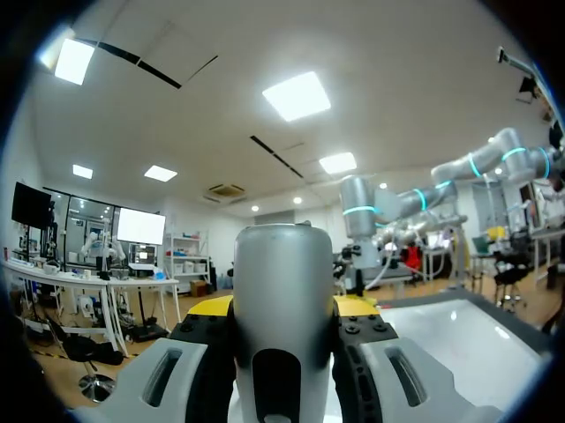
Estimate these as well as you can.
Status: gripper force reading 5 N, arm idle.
[request] i need the depth for pixel (350,283)
Give it in centimetres.
[reply] 50
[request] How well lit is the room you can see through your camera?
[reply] The room is brightly lit by ceiling panels, some of which look washed out to white.
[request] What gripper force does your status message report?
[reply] Your status message reports a gripper force of 5 N.
[request] Could you tell me how far apart pixel (241,156) and the spot at (282,282) really are in centimetres?
[reply] 317
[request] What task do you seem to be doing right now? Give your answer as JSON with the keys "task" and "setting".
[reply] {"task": "gripping or positioning around a silver cylindrical object", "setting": "a robotics lab or workshop"}
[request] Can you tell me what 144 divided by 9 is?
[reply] It's 16.
[request] How far into the scene is pixel (216,176), counting from the camera in centimetres?
[reply] 359
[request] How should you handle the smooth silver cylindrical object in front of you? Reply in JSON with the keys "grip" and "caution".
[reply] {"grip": "close both fingers evenly around its sides", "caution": "its surface looks smooth, so hold it firmly enough that it doesn't slip, without squeezing too hard"}
